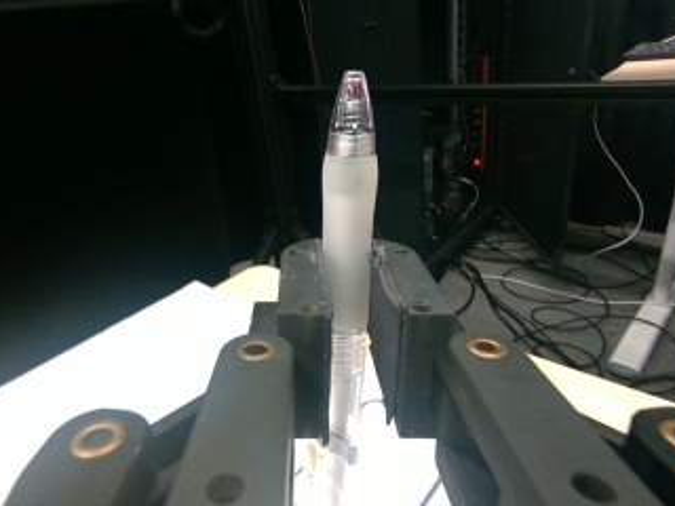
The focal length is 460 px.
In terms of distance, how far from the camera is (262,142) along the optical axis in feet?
4.315

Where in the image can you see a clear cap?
[353,117]

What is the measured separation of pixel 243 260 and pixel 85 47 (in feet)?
2.665

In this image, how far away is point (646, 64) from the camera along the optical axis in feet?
3.539

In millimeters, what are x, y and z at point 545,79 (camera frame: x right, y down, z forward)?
(627, -529, 1432)

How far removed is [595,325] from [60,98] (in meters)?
1.540

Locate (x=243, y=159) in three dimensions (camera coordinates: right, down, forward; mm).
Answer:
(-319, -317, 1528)

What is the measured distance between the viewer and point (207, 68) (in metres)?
1.341

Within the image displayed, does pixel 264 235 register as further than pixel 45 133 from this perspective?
Yes

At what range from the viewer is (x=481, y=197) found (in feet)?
6.387

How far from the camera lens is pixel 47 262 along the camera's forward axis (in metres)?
1.032

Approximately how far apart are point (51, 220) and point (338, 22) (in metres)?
1.015

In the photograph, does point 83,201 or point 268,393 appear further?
point 83,201

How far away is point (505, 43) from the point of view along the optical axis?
1.690 meters

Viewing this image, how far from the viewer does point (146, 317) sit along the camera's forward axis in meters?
0.480

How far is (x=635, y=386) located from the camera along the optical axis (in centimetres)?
117.2

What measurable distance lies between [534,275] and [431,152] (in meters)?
0.563

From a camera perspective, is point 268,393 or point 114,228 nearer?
point 268,393
